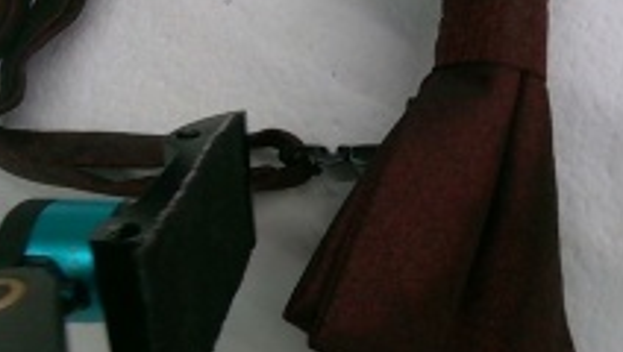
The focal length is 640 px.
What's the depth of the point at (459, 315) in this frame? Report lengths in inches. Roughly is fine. 5 inches, roughly.
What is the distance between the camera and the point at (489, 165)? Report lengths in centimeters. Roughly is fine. It's 9 centimeters away.
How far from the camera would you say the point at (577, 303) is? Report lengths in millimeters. Approximately 120 millimeters.
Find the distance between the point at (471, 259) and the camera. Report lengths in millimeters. Approximately 113 millimeters.
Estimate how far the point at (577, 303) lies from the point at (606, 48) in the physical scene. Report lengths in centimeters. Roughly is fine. The distance is about 5 centimeters.
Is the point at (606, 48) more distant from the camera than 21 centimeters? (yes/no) No
